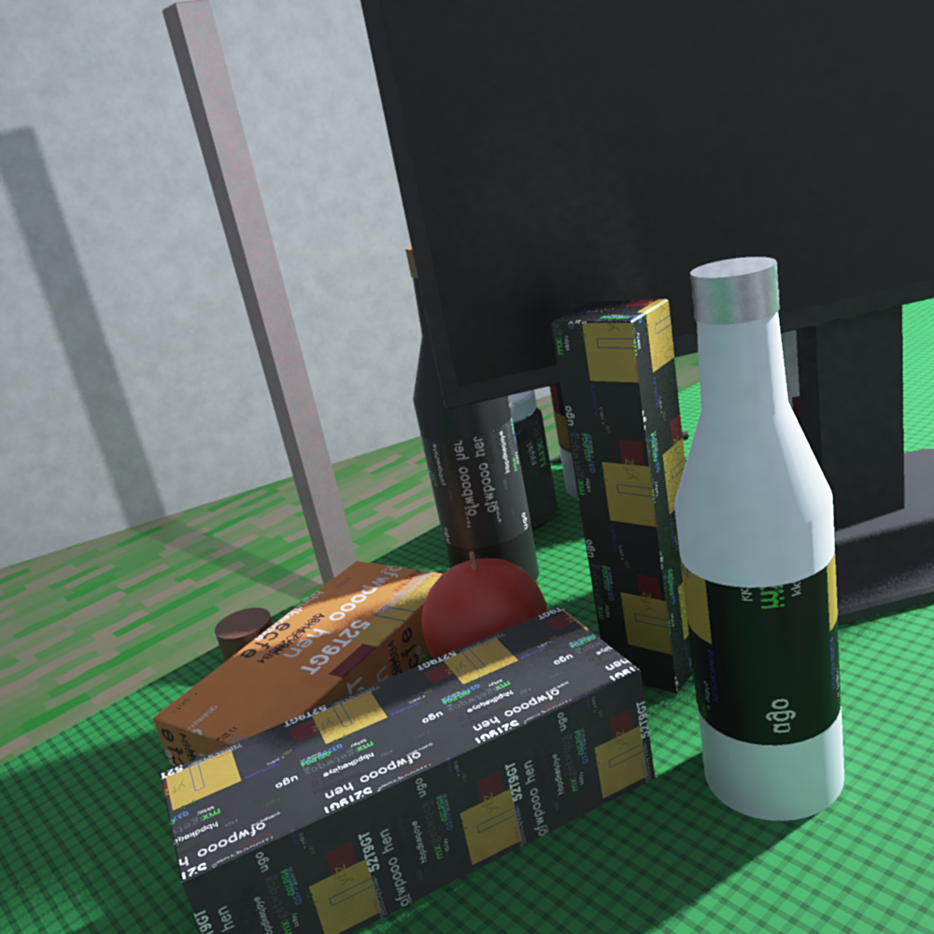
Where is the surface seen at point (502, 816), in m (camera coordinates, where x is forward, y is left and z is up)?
(0.387, -0.015, -0.150)

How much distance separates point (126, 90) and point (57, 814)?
2.817 metres

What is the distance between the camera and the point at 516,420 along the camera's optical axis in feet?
2.122

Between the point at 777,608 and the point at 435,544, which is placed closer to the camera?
the point at 777,608

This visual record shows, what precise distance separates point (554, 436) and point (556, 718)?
2858 millimetres

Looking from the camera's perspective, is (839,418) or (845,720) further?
(839,418)

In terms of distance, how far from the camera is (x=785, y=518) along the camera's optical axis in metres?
0.333

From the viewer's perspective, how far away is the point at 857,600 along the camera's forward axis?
504 millimetres

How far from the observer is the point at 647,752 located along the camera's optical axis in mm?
413

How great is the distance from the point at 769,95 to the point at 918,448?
33.5 cm

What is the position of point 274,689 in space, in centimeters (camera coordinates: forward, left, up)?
(48.9, 10.4, -12.1)

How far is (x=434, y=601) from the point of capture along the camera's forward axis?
497mm

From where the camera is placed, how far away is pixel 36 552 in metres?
3.083

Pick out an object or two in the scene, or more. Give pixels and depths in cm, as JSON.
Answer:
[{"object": "bottle", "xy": [757, 562], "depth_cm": 33.9}]

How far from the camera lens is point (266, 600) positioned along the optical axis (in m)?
2.476

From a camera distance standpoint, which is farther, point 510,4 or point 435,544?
point 435,544

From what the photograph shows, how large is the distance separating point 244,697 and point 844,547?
36.8 cm

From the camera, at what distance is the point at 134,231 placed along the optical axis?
9.580ft
